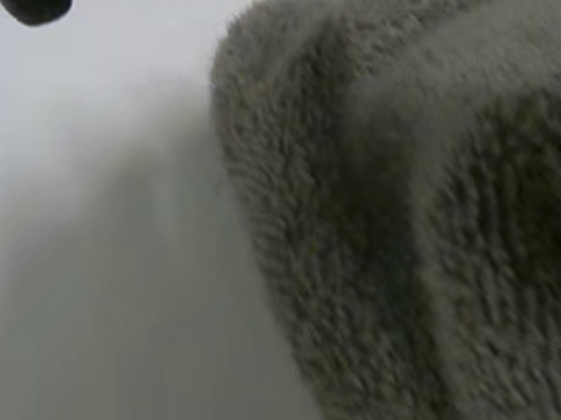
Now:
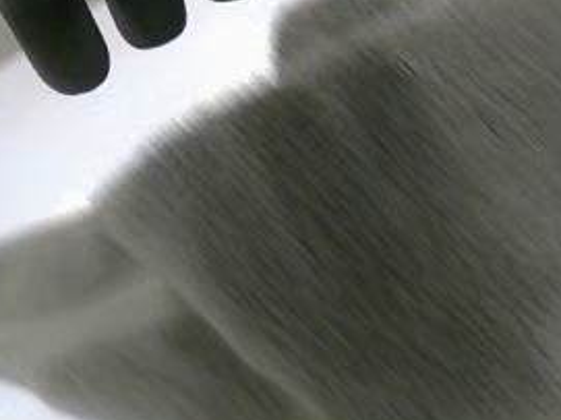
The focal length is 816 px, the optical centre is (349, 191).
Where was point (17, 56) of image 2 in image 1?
out of view
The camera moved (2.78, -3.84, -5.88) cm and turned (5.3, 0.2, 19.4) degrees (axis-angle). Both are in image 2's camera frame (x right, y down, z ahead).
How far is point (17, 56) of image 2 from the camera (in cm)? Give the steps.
Match in image 1: out of view, so can't triangulate
Estimated depth: about 69.4 cm
